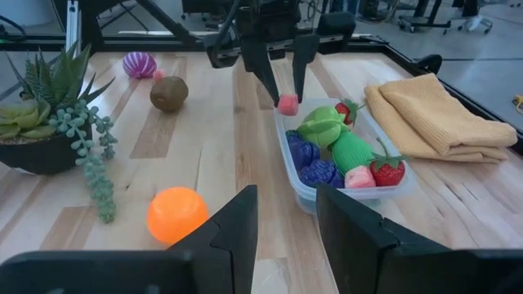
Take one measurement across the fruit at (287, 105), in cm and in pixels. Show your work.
Physical span ≈ 2.5 cm
Edge pixels: (287, 94), (287, 115)
Apparent span = 115 − 94 = 21 px
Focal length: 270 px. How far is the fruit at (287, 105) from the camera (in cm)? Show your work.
Distance from the camera = focal length × physical span / apparent span = 270 × 2.5 / 21 = 32.1 cm
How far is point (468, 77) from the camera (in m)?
2.798
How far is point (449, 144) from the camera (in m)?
0.329
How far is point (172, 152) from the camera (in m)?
0.347
